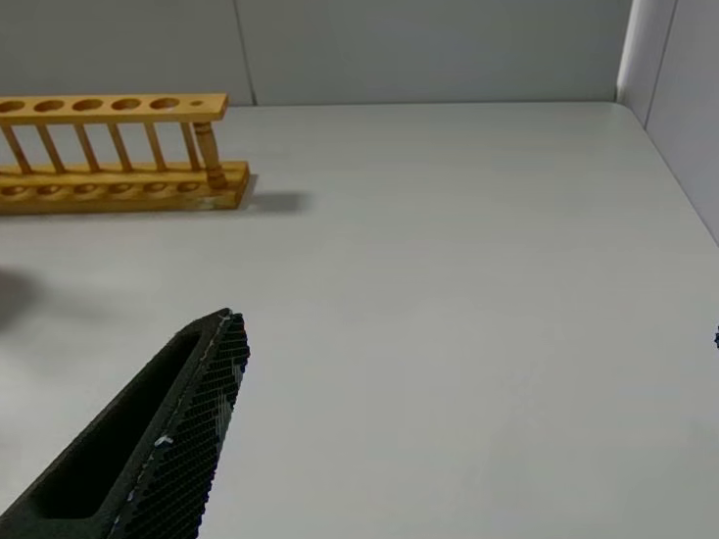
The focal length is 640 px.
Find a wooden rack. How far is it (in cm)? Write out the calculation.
Position in the image: (200, 183)
Edge pixels: (72, 96), (74, 212)
Apparent span = sqrt((74 - 72)**2 + (212 - 96)**2) = 116 px
Physical span ~ 9.9 cm
Distance from the camera = focal length * physical span / apparent span = 640 * 9.9 / 116 = 54.6 cm
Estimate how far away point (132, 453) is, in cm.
8.9
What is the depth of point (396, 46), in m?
0.729
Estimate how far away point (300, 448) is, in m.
0.374
